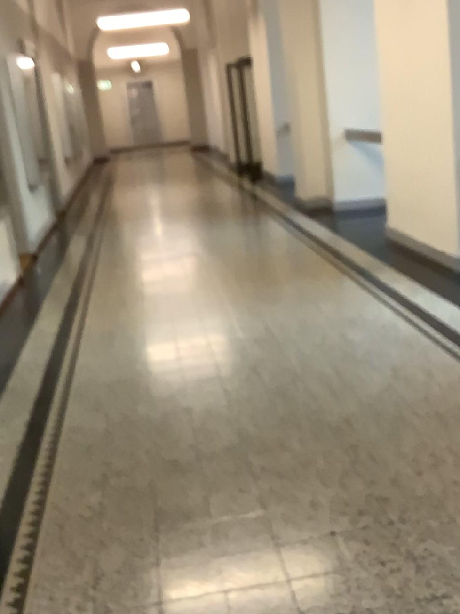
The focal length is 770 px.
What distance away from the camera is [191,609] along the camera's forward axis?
2.33 m

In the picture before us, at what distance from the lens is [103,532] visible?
2.80m

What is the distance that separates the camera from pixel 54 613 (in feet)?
7.86

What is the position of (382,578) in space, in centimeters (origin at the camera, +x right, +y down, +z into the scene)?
(46, 82, 237)

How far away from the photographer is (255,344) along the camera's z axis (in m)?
4.55

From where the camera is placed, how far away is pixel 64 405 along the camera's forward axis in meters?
4.00

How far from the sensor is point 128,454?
3372 millimetres

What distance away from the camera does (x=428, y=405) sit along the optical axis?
351cm

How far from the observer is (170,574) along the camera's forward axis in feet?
8.23

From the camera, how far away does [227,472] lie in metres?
3.13

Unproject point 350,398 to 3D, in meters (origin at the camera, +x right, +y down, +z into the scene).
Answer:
(0.58, 0.43, 3.69)

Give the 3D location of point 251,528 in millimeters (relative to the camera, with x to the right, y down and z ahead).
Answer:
(76, 769, 2713)
